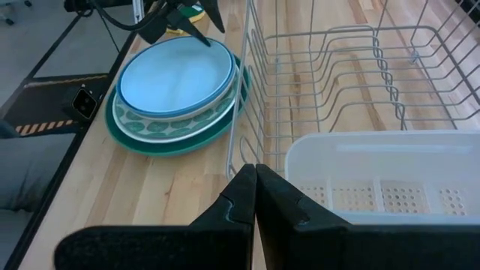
The lateral offset of the rack at (360, 75) from the gripper fingertips is 0.198 metres to the right.
In the eye-in-hand camera, the up/down gap between the gripper's aim and the rack at (360, 75) is 0.002 metres up.
The fingertips would come level with the rack at (360, 75) after a forward move of 0.337 metres.
